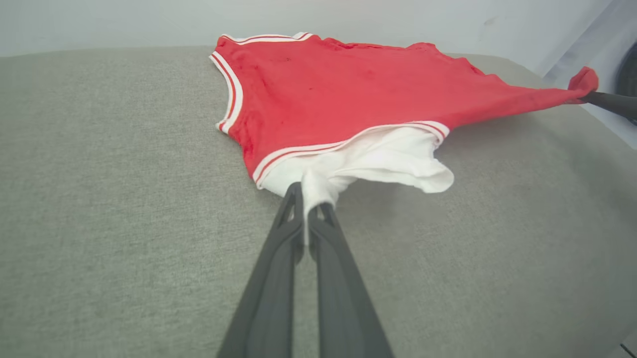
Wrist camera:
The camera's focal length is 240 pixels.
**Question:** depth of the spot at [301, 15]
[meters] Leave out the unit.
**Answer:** 0.551

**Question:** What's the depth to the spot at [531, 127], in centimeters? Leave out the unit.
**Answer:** 34.3

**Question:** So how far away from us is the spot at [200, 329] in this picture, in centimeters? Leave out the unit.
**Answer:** 14.7

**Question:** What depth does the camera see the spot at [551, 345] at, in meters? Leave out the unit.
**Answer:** 0.180

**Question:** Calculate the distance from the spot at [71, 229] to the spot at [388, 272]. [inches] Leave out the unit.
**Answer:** 9.2

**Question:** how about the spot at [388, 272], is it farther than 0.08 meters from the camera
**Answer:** yes

